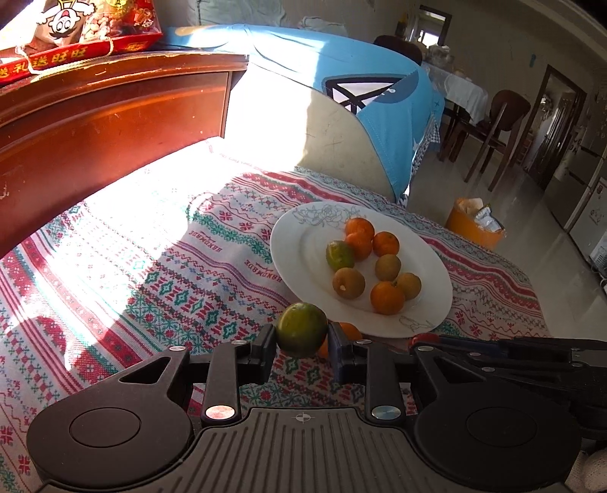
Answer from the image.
What depth would a depth sensor at the camera report for the green citrus at <301, 329>, in cm?
=> 12.9 cm.
The wooden cabinet at <95, 113> and pixel <495, 264>: which is further from the camera?
=> Pixel <495, 264>.
Estimate depth: the white plate at <304, 242>. Use cm.
=> 29.5 cm.
With the blue cover at <360, 113> as zero, what's the depth of the orange bin at <472, 225>, in cm?
=> 33.7 cm.
Estimate the true distance between the green citrus at <301, 329> and the blue cover at <360, 113>. Use cm.
=> 34.0 cm.
I need to know which is nearer the camera, pixel <274, 91> or pixel <166, 168>.
=> Pixel <166, 168>.
Compare pixel <112, 149> with pixel <316, 94>: which one is closer to the camera?
=> Pixel <112, 149>.
Between pixel <378, 400> and pixel <284, 198>, which is nearer the lens?
=> Pixel <378, 400>.
